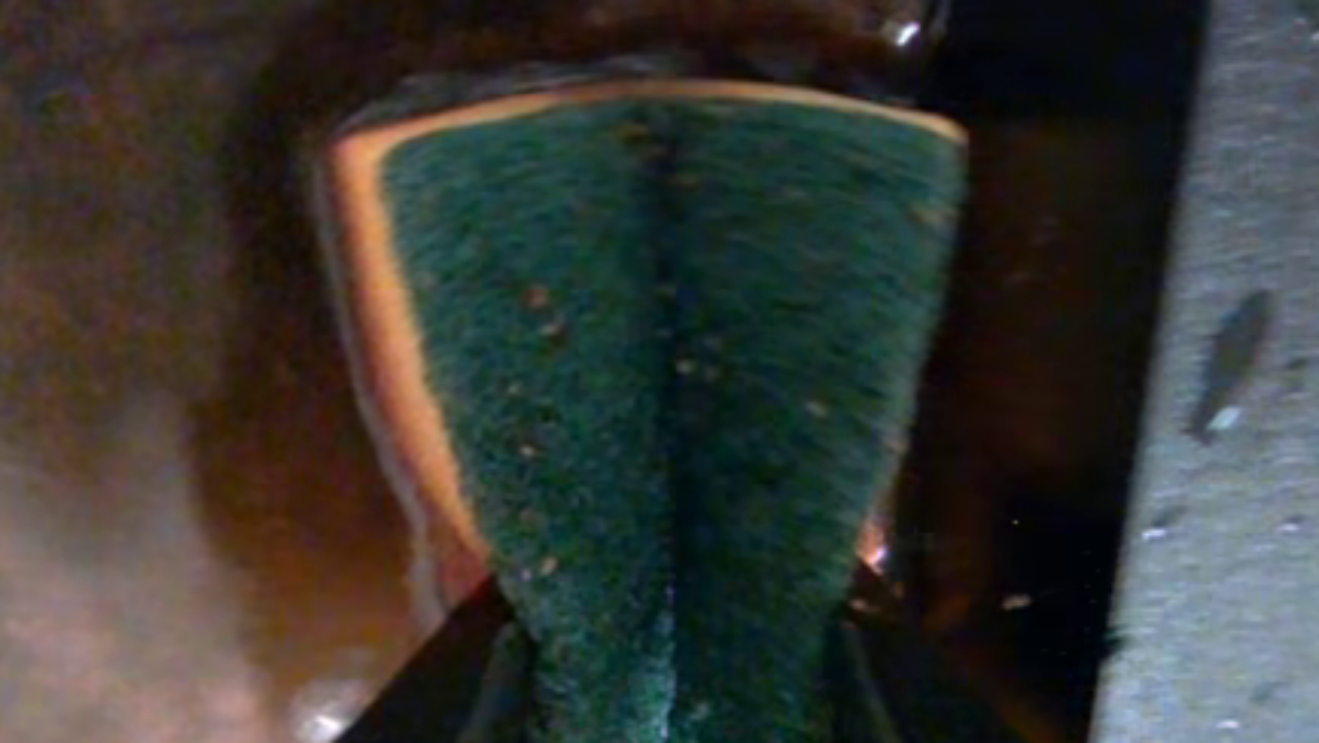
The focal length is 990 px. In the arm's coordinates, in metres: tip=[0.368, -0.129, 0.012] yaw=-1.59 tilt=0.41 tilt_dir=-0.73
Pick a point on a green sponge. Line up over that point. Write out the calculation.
Green sponge: pixel (653, 248)
Going straight down, the gripper lands at: (673, 605)
Error right in the image ~ -0.003 m
Error up in the image ~ 0.036 m
Image right, in the arm's axes = (cos(yaw), sin(yaw)) = (cos(-1.59), sin(-1.59)) = (-0.019, -1.000)
Image up, in the arm's axes = (-sin(yaw), cos(yaw)) = (1.000, -0.019)
Move = error right * image right + error up * image up = -0.003 * (-0.019, -1.000) + 0.036 * (1.000, -0.019) = (0.036, 0.002) m
Target = tip + move = (0.368, -0.129) + (0.036, 0.002) = (0.404, -0.127) m
Distance to move = sqrt(0.036**2 + 0.002**2) = 0.036 m
Already lined up (within 0.02 m)? 0.036 >= 0.02, so no
